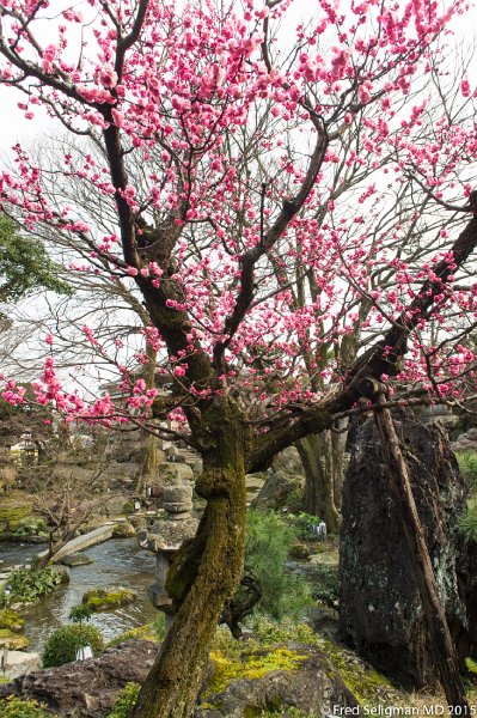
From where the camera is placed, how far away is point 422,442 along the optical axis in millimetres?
6738

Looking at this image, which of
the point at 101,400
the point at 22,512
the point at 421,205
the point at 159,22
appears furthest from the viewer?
the point at 22,512

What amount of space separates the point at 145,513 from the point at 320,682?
1327 cm

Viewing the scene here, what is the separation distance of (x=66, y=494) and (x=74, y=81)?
10403 millimetres

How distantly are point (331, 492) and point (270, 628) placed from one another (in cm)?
771

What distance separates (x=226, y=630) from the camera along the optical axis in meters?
6.71

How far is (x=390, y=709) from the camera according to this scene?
4949 mm

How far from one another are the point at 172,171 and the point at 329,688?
4975mm

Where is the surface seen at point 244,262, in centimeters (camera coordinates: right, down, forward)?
(4, -68, 366)

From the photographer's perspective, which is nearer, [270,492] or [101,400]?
[101,400]

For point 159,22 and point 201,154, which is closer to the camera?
point 201,154

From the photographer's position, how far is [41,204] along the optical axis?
151 inches

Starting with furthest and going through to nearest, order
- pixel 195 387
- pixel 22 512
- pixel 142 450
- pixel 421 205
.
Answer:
pixel 142 450 → pixel 22 512 → pixel 421 205 → pixel 195 387

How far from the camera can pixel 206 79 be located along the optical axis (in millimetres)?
2945

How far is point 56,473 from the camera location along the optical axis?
13.4 metres

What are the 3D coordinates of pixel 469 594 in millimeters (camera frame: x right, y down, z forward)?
(2942, 2995, 6641)

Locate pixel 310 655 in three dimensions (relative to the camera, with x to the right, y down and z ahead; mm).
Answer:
(687, 2836, 4992)

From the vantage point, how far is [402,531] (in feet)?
20.5

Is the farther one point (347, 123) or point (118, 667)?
point (118, 667)

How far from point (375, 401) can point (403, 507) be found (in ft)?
3.34

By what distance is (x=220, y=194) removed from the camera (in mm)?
5812

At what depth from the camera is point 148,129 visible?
10.5 feet

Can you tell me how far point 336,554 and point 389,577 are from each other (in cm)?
616
